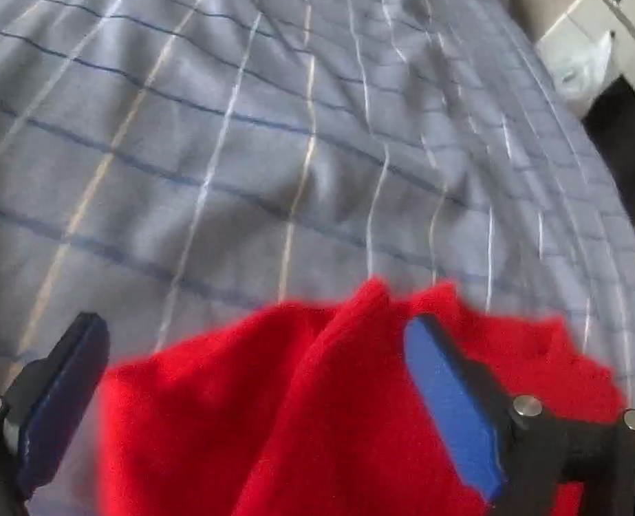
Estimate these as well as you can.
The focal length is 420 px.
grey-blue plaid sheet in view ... yes
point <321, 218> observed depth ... 21.4 cm
